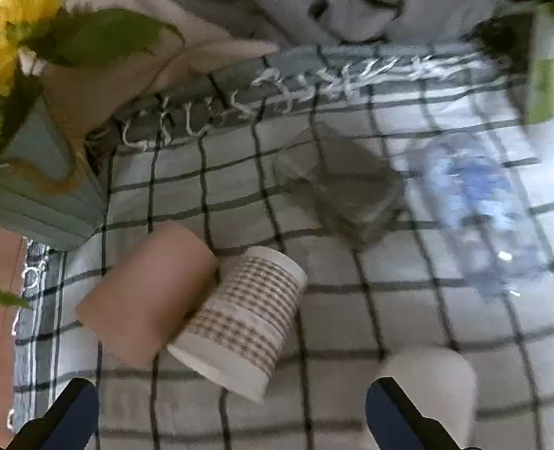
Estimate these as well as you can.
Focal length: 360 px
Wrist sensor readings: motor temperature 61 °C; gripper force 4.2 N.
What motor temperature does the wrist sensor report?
61 °C
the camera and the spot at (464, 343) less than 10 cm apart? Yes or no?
No.
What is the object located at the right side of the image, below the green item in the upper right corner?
A clear plastic bottle
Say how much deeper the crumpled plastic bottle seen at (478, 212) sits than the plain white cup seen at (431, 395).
Approximately 5 cm.
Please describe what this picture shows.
Several cups, a clear container and a plastic bottle lie on a black-and-white checked cloth, with a pot holding a yellow flower at the upper left.
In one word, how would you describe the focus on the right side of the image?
Blurry
